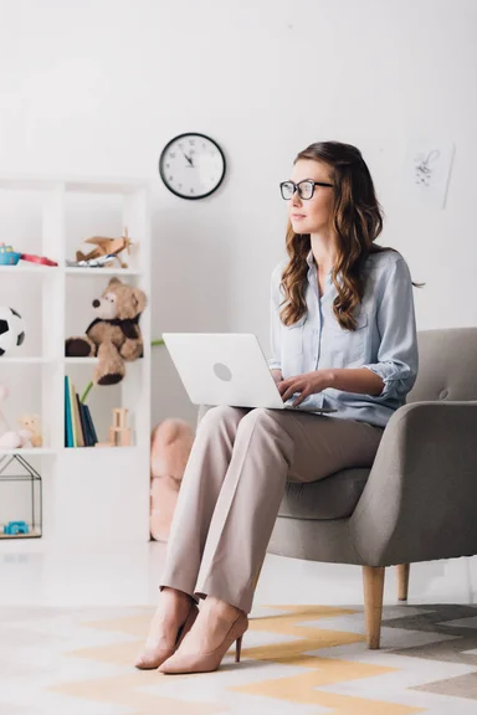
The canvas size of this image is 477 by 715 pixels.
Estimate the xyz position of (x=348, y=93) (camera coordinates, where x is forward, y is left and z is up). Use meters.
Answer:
(4.88, -0.45, 1.07)

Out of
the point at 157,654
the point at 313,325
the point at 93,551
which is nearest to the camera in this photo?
the point at 157,654

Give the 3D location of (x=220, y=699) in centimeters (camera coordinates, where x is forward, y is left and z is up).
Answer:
(204, 3, -58)

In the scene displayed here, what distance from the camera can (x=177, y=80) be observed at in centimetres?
476

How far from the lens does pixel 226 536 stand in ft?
7.43

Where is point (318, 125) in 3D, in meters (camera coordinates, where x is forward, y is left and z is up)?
(4.87, -0.32, 0.94)

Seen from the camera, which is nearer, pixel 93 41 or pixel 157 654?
pixel 157 654

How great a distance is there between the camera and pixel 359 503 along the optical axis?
8.16 feet

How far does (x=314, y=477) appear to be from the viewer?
2.47m

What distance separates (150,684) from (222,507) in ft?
1.16

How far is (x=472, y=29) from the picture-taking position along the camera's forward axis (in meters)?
4.95

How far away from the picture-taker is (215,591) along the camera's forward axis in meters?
2.22

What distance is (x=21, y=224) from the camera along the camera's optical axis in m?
4.64

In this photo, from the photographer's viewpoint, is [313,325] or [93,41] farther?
[93,41]

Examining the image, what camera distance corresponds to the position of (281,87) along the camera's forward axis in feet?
15.9

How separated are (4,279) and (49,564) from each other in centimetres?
128

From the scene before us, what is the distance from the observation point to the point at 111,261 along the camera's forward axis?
4396mm

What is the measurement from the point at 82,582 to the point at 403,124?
2.44m

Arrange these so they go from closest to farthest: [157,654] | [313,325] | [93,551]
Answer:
[157,654]
[313,325]
[93,551]

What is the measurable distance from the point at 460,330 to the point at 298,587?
860 mm

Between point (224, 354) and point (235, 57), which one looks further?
point (235, 57)

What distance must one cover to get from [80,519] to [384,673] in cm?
221

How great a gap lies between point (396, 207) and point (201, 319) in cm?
93
